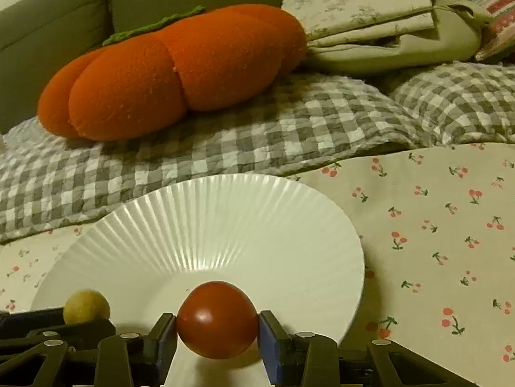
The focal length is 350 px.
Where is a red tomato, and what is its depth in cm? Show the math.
Pixel: (218, 319)
Endpoints: (187, 297), (249, 346)
Size in pixels = sqrt((249 - 187)^2 + (346 - 297)^2) = 79 px
Actual size: about 3.2 cm
Distance from the camera = focal length * actual size / size in pixels = 350 * 3.2 / 79 = 14.2 cm
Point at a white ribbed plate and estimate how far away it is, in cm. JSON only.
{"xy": [267, 235], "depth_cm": 23.4}
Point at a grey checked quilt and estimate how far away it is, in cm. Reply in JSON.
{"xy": [313, 120], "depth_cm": 32.4}
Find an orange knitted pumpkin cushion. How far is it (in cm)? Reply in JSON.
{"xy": [210, 61], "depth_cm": 30.2}
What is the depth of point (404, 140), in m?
0.270
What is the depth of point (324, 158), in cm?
29.5
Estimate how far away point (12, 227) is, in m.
0.373
